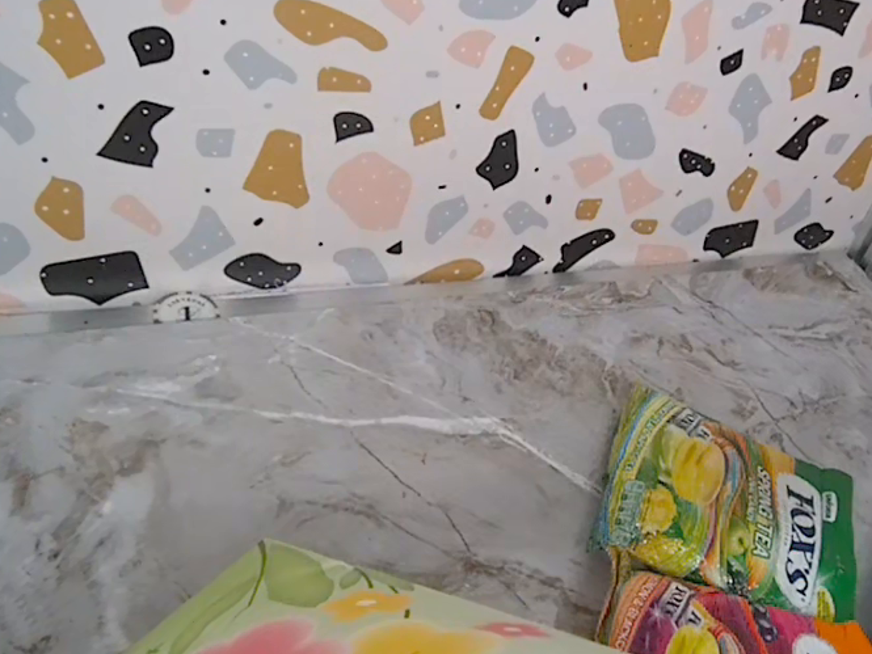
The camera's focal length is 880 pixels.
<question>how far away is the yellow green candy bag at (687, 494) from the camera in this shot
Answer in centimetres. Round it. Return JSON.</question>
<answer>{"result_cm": 51}</answer>
